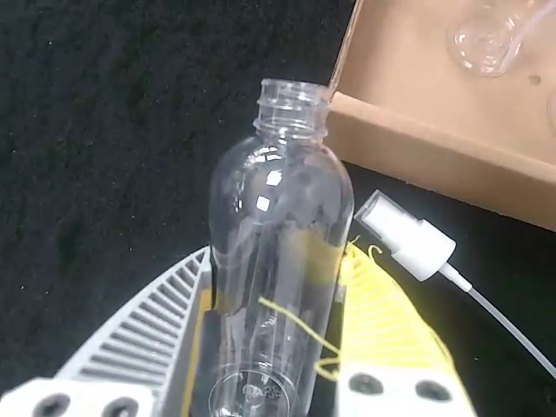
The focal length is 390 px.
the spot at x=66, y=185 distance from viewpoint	0.19 m
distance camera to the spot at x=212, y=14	0.21 m
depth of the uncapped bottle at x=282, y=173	0.10 m
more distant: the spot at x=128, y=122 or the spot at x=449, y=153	the spot at x=128, y=122
